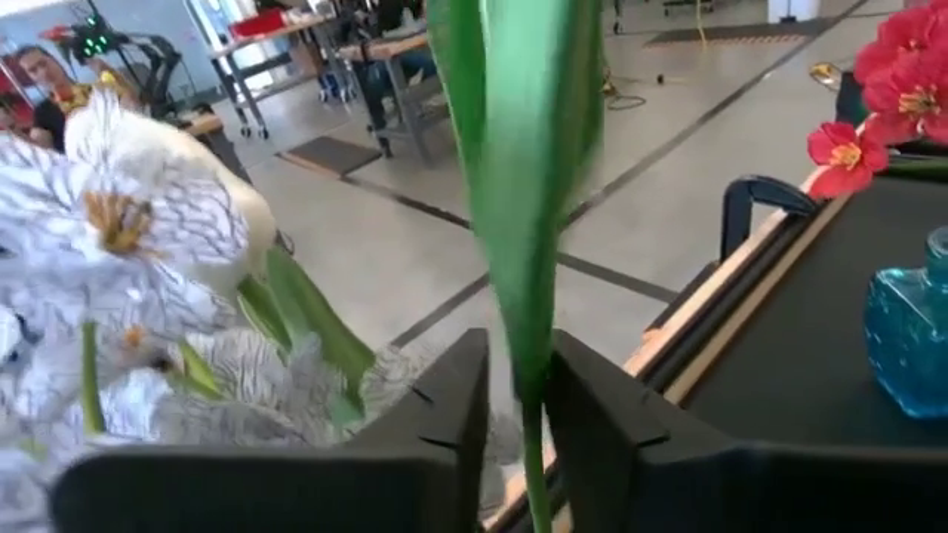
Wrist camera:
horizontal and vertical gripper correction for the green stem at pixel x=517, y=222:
left by 0.003 m; up by 0.034 m
